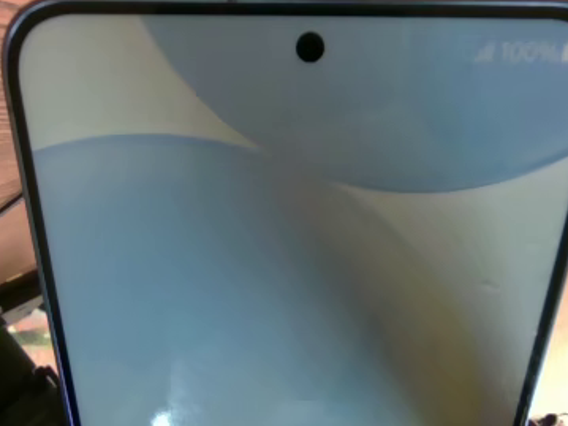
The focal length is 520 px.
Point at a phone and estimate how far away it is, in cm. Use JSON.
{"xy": [309, 163], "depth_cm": 6.9}
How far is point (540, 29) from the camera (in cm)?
6.1
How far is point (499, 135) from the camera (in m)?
0.066
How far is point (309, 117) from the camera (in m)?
0.066
